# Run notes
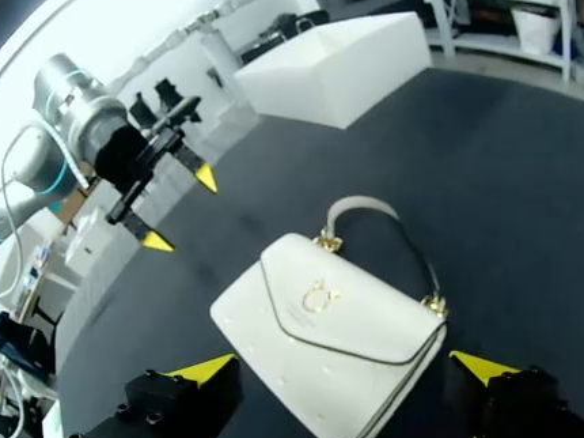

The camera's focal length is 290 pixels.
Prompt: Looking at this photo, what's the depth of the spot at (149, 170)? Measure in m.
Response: 0.334m

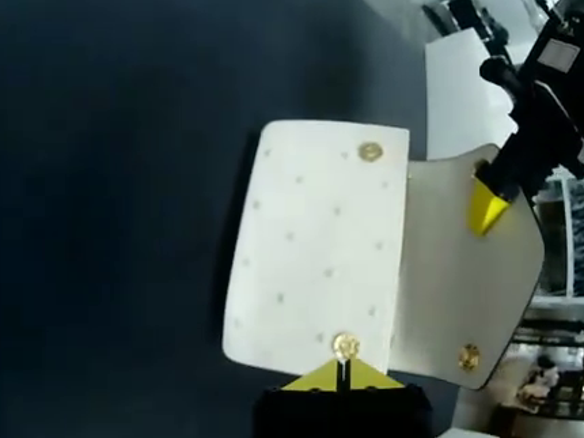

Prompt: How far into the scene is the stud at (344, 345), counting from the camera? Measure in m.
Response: 0.172m

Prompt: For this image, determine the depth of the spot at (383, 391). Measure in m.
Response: 0.072m

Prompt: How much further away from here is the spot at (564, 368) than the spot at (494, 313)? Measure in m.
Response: 1.796m

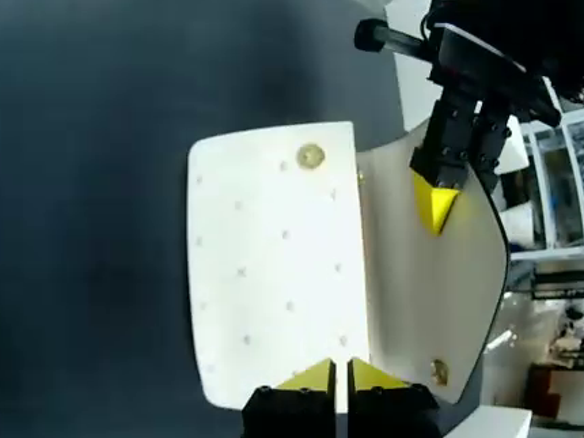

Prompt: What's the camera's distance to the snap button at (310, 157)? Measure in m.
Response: 0.201m

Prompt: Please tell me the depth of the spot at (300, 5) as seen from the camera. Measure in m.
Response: 0.366m

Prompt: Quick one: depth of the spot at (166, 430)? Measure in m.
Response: 0.181m

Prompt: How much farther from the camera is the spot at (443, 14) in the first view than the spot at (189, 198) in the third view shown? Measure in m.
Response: 1.649m

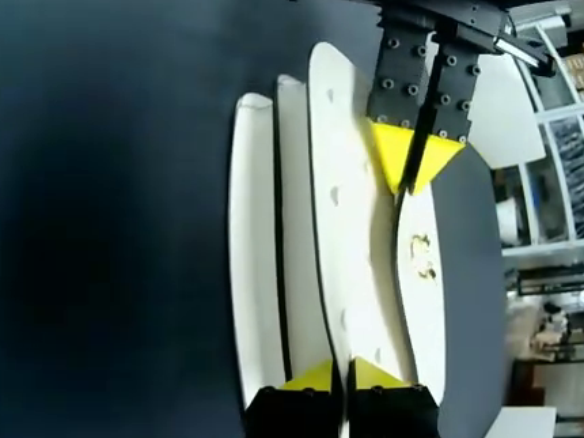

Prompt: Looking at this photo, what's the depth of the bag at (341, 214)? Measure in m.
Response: 0.117m

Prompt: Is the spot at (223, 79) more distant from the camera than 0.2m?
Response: no

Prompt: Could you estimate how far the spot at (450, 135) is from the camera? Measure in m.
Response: 0.131m

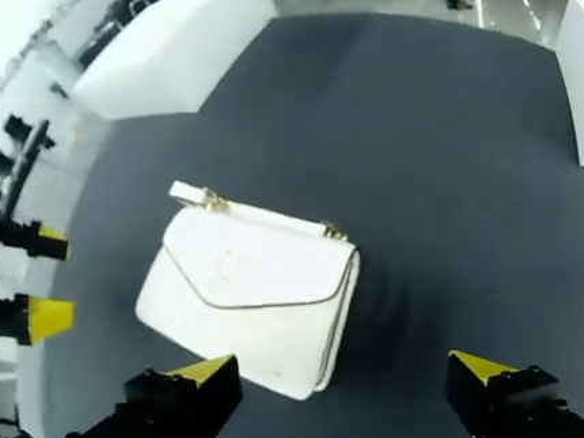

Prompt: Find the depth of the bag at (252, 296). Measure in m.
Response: 0.226m

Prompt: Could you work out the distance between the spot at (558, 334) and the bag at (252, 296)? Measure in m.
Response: 0.289m

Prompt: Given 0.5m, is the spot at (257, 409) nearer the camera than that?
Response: yes

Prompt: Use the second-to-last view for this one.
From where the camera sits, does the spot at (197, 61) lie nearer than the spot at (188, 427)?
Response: no

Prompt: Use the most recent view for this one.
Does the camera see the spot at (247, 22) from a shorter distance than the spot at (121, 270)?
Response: no

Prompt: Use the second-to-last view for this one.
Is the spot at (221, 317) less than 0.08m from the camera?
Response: no

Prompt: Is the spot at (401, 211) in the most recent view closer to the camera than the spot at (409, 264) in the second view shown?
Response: no

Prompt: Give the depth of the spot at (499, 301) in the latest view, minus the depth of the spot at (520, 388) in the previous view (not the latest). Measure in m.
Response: -2.360m

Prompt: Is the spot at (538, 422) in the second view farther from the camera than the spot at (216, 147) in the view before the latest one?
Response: yes

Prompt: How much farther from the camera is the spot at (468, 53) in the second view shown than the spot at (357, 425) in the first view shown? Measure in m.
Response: 0.310m

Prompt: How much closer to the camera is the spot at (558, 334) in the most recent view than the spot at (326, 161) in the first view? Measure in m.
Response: 0.303m

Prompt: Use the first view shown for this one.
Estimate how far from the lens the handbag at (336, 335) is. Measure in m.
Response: 0.209m

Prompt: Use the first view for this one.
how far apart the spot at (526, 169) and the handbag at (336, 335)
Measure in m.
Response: 0.312m

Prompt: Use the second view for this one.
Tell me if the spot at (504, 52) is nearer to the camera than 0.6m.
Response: no

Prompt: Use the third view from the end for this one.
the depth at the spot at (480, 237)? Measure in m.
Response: 0.130m

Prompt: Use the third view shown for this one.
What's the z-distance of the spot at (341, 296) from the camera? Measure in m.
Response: 0.179m

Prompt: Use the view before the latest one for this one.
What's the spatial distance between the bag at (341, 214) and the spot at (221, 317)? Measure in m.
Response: 0.073m

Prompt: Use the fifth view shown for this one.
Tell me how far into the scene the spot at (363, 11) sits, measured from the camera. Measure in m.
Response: 0.454m

